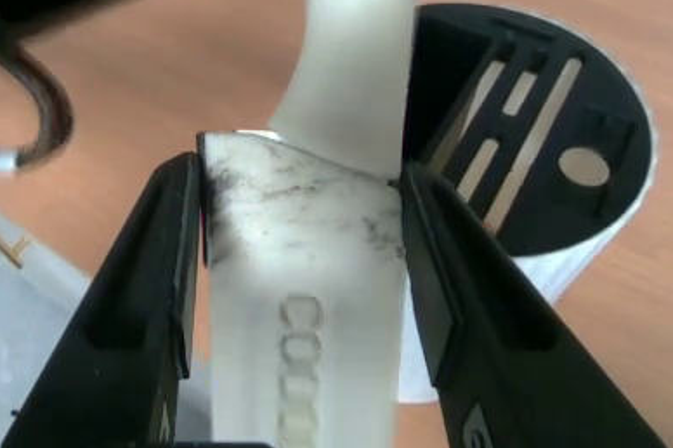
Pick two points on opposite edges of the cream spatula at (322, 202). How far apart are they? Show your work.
Physical span ~ 3.9 cm
Opposite edges: (212, 197), (400, 206)
Span in pixels = sqrt((400 - 212)**2 + (206 - 197)**2) = 188 px
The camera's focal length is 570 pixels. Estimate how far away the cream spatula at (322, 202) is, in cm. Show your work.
Depth = focal length * physical span / span in pixels = 570 * 3.9 / 188 = 11.8 cm
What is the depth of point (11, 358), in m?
1.212
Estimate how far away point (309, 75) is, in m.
0.116
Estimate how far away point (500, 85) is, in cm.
24.6
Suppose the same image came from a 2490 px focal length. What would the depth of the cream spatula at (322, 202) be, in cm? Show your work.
Depth = focal length * physical span / span in pixels = 2490 * 3.9 / 188 = 51.7 cm
